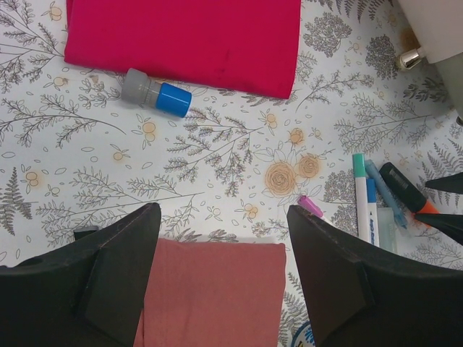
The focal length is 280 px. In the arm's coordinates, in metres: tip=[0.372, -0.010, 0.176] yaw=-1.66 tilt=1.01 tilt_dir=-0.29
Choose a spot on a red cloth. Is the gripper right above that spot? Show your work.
Red cloth: pixel (236, 45)
Where the gripper would land: (180, 207)
Error right in the image ≈ 0.053 m
Error up in the image ≈ 0.175 m
Image right, in the arm's axes = (cos(yaw), sin(yaw)) = (cos(-1.66), sin(-1.66)) = (-0.089, -0.996)
Image up, in the arm's axes = (-sin(yaw), cos(yaw)) = (0.996, -0.089)
Move = error right * image right + error up * image up = 0.053 * (-0.089, -0.996) + 0.175 * (0.996, -0.089) = (0.170, -0.068) m
Target = tip + move = (0.372, -0.010) + (0.170, -0.068) = (0.542, -0.078) m
Length of the move = sqrt(0.170^2 + (-0.068)^2) = 0.183 m
Lined up (within 0.02 m)? 0.183 >= 0.02, so no
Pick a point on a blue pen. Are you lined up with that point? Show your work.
Blue pen: pixel (372, 170)
Where the gripper would land: (180, 207)
Error right in the image ≈ 0.240 m
Error up in the image ≈ 0.048 m
Image right, in the arm's axes = (cos(yaw), sin(yaw)) = (cos(-1.66), sin(-1.66)) = (-0.089, -0.996)
Image up, in the arm's axes = (-sin(yaw), cos(yaw)) = (0.996, -0.089)
Move = error right * image right + error up * image up = 0.240 * (-0.089, -0.996) + 0.048 * (0.996, -0.089) = (0.026, -0.243) m
Target = tip + move = (0.372, -0.010) + (0.026, -0.243) = (0.398, -0.253) m
Length of the move = sqrt(0.026^2 + (-0.243)^2) = 0.244 m
Lined up (within 0.02 m)? 0.244 >= 0.02, so no
